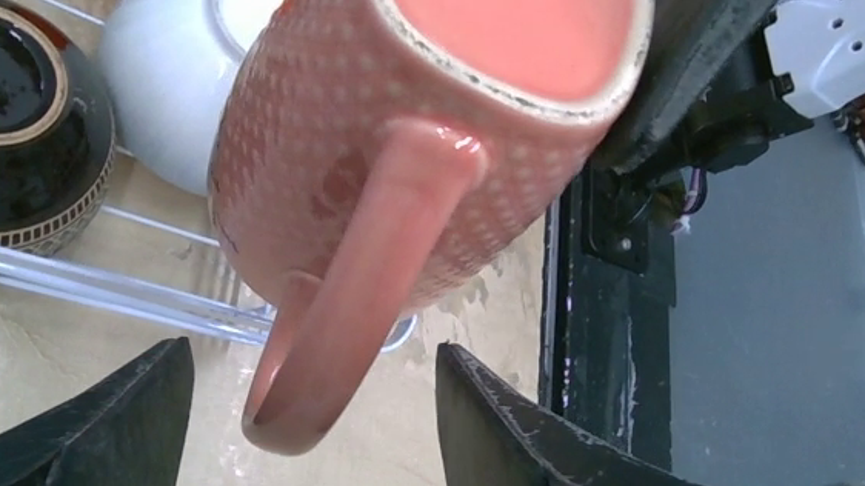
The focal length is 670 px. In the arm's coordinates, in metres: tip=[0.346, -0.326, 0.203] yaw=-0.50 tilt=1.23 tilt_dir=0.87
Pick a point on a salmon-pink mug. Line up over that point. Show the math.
Salmon-pink mug: at (439, 77)
Spot straight below the gripper: (125, 416)
Error right in the picture: about -0.013 m, after correcting for the viewing angle (in raw pixels, the point is right of the landing spot)
Error up in the picture: about 0.030 m
Picture right, in the arm's axes = (cos(yaw), sin(yaw)) = (cos(-0.50), sin(-0.50)) = (0.878, -0.479)
Picture up, in the arm's axes = (-sin(yaw), cos(yaw)) = (0.479, 0.878)
Move = error right * picture right + error up * picture up = -0.013 * (0.878, -0.479) + 0.030 * (0.479, 0.878) = (0.003, 0.033) m
New position = tip + move = (0.346, -0.326) + (0.003, 0.033) = (0.349, -0.293) m
Distance to move = sqrt(0.003^2 + 0.033^2) = 0.033 m
Lined up before moving (within 0.02 m)? 0.033 >= 0.02, so no
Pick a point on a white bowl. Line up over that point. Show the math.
White bowl: at (190, 19)
Spot straight below the gripper: (125, 416)
Error right in the picture: about -0.010 m, after correcting for the viewing angle (in raw pixels, the point is right of the landing spot)
Error up in the picture: about 0.153 m
Picture right, in the arm's axes = (cos(yaw), sin(yaw)) = (cos(-0.50), sin(-0.50)) = (0.878, -0.479)
Picture up, in the arm's axes = (-sin(yaw), cos(yaw)) = (0.479, 0.878)
Move = error right * picture right + error up * picture up = -0.010 * (0.878, -0.479) + 0.153 * (0.479, 0.878) = (0.065, 0.139) m
New position = tip + move = (0.346, -0.326) + (0.065, 0.139) = (0.411, -0.187) m
Distance to move = sqrt(0.065^2 + 0.139^2) = 0.153 m
Lined up before moving (within 0.02 m)? 0.153 >= 0.02, so no
